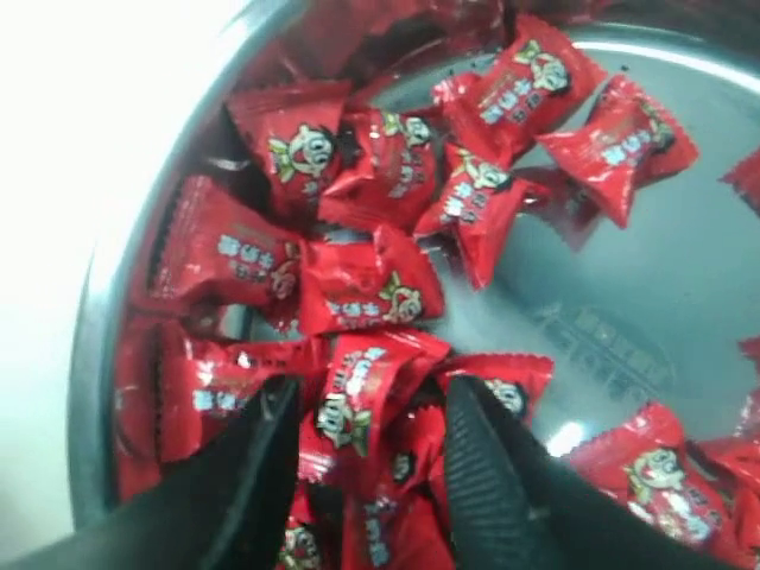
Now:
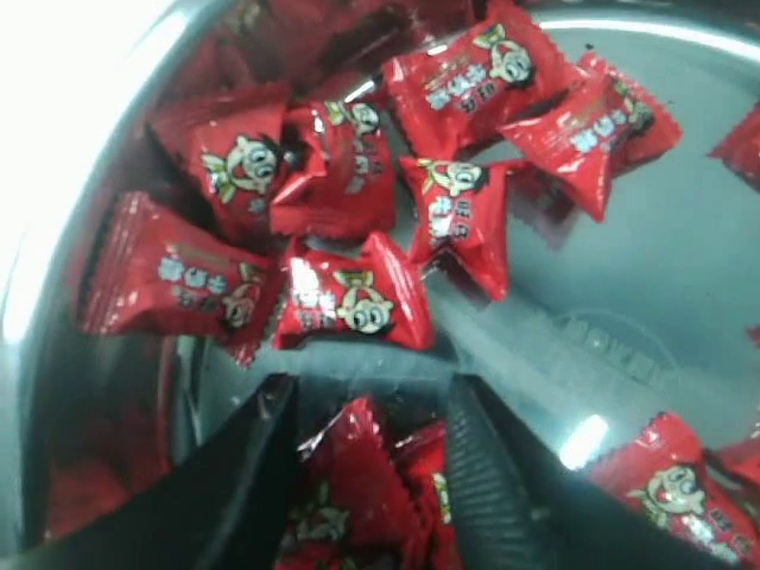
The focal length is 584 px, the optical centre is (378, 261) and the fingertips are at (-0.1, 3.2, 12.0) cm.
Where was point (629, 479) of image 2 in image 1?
[618, 458]
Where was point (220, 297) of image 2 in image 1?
[268, 271]
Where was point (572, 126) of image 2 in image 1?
[604, 141]
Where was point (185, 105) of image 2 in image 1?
[259, 92]
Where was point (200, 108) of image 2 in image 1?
[271, 97]
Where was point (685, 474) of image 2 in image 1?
[668, 456]
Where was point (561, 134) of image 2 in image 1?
[593, 148]
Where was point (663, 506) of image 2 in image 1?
[647, 481]
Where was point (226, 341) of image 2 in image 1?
[270, 310]
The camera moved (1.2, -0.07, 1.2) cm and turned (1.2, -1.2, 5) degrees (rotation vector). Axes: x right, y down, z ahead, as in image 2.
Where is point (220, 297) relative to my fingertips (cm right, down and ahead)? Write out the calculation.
Same point in image 1: (268, 271)
Lens distortion: small
Without the rotation = (268, 271) rotated by (-1.2, 1.2, -5) degrees = (282, 292)
Parallax in x = 282 − 220 = 62 px
Pixels from centre = 282 − 378 = -96 px
Depth = (focal length × move right − pixels from centre × move ahead) ÷ parallax = (584 × 1.2 − (-96) × 1.2) ÷ 62 = (700.8 − (-115.2)) ÷ 62 = 816 ÷ 62 = 13.2 cm
Right of the camera = (x − centre x) × depth ÷ focal length = (220 − 378) × 13.2 ÷ 584 = -3.6 cm
Down from the camera = (y − centre y) × depth ÷ focal length = (297 − 261) × 13.2 ÷ 584 = 0.8 cm
Offset = (right, down, depth) − fingertips = (-3.6, 0.8, 13.2) − (-0.1, 3.2, 12.0) = (-3.5, -2.4, 1.2) cm
Between the fingers? no
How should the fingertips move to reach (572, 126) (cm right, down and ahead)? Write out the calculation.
Same point in image 1: (604, 141)
Lens distortion: small
Without the rotation = (604, 141) rotated by (-1.2, 1.2, -5) degrees = (606, 133)
Parallax in x = 606 − 572 = 34 px
Pixels from centre = 606 − 378 = 228 px
Depth = (focal length × move right − pixels from centre × move ahead) ÷ parallax = (584 × 1.2 − 228 × 1.2) ÷ 34 = (700.8 − 273.6) ÷ 34 = 427.2 ÷ 34 = 12.6 cm
Right of the camera = (x − centre x) × depth ÷ focal length = (572 − 378) × 12.6 ÷ 584 = 4.2 cm
Down from the camera = (y − centre y) × depth ÷ focal length = (126 − 261) × 12.6 ÷ 584 = -2.9 cm
Offset = (right, down, depth) − fingertips = (4.2, -2.9, 12.6) − (-0.1, 3.2, 12.0) = (4.3, -6.1, 0.6) cm
Between the fingers? no
